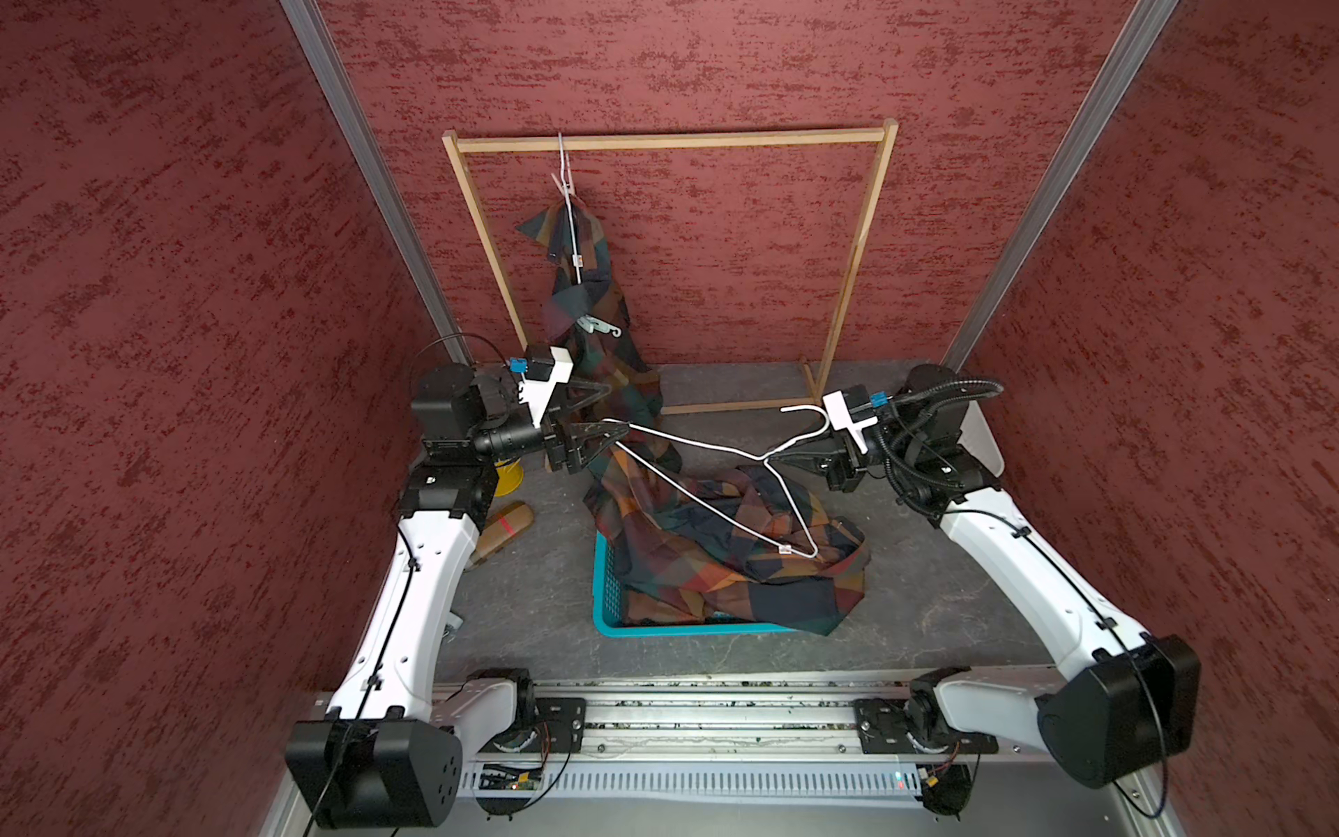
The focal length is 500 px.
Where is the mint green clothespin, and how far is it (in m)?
(589, 323), 0.701 m
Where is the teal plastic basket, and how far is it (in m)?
(609, 598), 0.809 m
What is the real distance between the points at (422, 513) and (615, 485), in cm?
37.4
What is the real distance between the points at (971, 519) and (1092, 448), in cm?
50.2
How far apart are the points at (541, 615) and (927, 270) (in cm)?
100.6
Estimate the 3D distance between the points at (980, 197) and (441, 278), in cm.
108.0
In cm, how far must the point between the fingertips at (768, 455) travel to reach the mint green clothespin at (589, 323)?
30.5
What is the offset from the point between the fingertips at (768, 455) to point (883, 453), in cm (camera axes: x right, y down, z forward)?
13.5, -0.5, -1.7
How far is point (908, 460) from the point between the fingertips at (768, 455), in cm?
15.9
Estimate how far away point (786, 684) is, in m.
0.820
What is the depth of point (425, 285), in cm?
105.3
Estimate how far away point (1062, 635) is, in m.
0.438
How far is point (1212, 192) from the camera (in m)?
0.649
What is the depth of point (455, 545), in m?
0.483
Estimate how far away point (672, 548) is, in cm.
79.8
